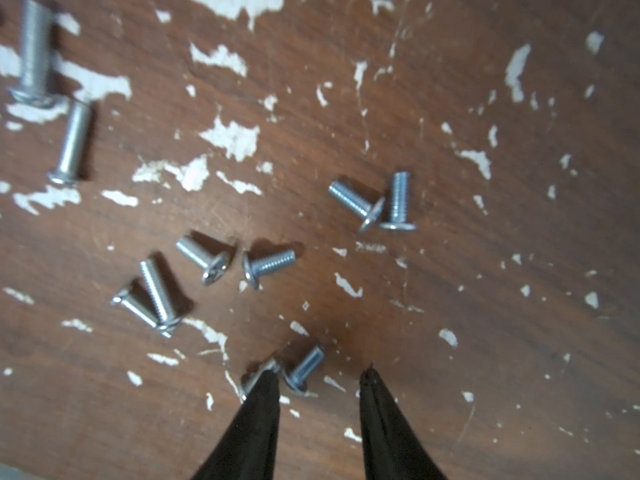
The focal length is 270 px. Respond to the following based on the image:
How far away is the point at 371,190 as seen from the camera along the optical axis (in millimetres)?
82

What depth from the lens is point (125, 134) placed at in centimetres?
7.8

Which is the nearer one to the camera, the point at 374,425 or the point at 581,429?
the point at 374,425

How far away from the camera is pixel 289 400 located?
0.354ft

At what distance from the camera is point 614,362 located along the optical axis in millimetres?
99

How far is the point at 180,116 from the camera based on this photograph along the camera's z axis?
0.08 metres

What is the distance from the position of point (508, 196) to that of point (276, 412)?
0.10 m

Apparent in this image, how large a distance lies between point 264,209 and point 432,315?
6.6 centimetres

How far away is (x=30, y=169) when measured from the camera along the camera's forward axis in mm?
82

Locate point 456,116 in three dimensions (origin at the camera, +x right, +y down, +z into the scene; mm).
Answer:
(38, -32, 75)

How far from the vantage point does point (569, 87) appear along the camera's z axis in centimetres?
7.2

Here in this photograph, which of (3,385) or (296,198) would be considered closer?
(296,198)

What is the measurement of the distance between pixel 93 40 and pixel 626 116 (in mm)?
146

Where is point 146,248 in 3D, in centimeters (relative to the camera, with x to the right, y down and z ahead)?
(-5.8, 0.2, 8.9)

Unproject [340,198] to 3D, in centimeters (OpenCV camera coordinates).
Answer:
(0.6, -1.1, 7.8)

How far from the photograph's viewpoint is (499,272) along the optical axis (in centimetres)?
8.9

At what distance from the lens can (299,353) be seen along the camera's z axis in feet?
0.33

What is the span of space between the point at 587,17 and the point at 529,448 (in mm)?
140

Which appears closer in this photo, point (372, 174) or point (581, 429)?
point (372, 174)

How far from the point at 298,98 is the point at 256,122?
0.01 metres

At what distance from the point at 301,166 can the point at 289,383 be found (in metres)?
0.07
